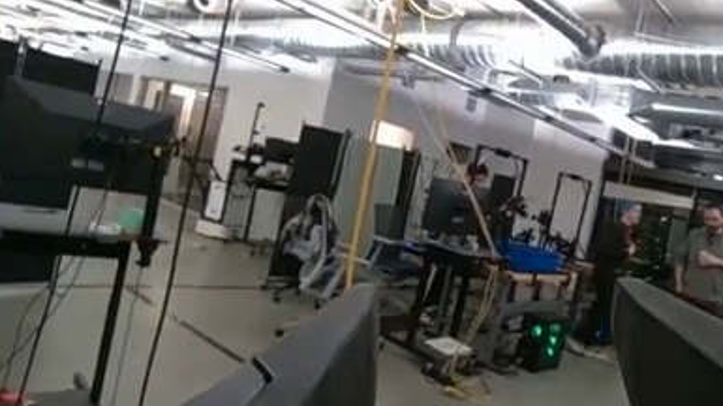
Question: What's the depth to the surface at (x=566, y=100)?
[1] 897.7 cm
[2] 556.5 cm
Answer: 2

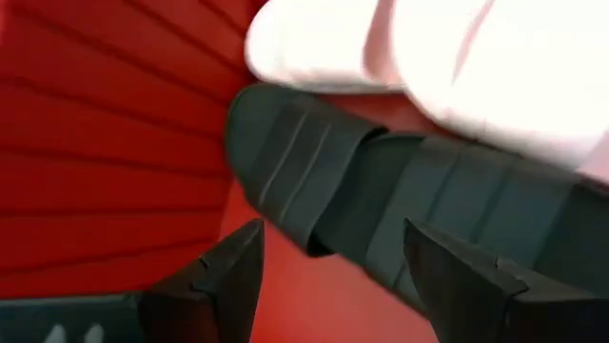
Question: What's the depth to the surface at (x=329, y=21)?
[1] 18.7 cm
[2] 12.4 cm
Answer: 1

